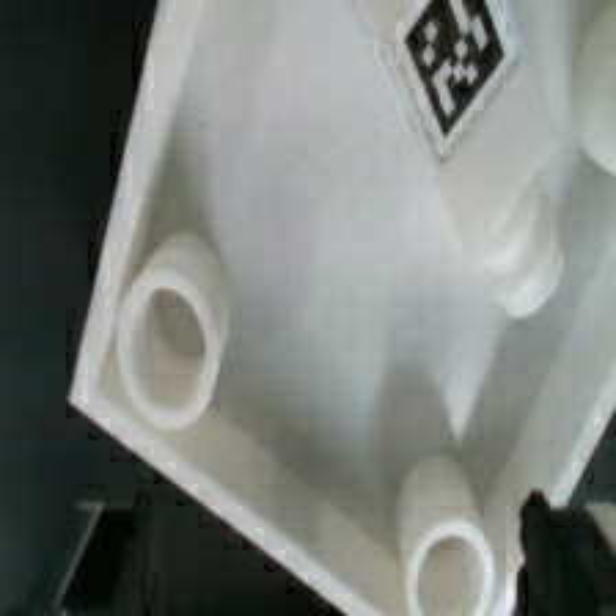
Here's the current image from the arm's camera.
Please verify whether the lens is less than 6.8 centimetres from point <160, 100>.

No

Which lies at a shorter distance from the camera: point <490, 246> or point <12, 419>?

point <490, 246>

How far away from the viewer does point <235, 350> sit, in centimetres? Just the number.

17.6

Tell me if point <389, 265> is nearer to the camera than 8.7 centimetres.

No

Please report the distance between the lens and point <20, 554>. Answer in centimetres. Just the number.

19.5

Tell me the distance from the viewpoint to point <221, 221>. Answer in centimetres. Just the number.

16.5

